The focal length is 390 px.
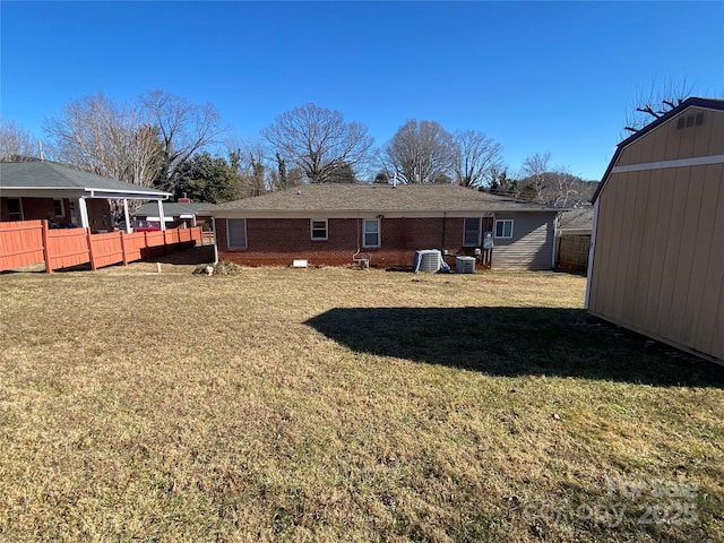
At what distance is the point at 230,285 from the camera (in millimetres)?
11008

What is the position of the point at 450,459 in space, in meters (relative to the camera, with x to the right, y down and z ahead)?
(0.70, 1.49, 3.10)

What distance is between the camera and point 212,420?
3.66 m

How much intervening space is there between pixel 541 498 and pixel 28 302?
32.0 feet

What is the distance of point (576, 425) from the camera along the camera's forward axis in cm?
362

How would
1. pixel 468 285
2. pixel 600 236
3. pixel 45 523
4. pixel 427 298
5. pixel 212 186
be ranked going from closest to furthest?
pixel 45 523 < pixel 600 236 < pixel 427 298 < pixel 468 285 < pixel 212 186

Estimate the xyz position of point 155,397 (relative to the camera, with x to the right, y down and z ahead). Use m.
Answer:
(-2.16, 1.32, 4.10)

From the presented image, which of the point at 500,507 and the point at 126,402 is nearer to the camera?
the point at 500,507

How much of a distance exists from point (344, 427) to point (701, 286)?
480 cm

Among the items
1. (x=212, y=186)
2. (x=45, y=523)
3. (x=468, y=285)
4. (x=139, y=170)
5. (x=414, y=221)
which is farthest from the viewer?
(x=212, y=186)

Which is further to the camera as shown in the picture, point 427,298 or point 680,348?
point 427,298

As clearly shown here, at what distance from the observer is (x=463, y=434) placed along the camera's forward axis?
136 inches

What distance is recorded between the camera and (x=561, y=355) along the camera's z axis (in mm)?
5496

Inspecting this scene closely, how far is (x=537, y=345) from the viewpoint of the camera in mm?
5941

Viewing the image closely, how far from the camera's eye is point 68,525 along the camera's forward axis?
95.3 inches

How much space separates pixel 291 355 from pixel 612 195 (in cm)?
585

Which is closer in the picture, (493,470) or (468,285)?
(493,470)

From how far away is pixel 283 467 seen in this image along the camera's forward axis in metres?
2.99

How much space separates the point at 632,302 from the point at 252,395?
5795mm

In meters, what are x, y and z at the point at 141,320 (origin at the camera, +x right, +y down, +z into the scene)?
(-3.94, 0.88, 7.02)

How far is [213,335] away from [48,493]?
3.59m

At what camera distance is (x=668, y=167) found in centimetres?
545

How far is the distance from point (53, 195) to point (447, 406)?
57.8 feet
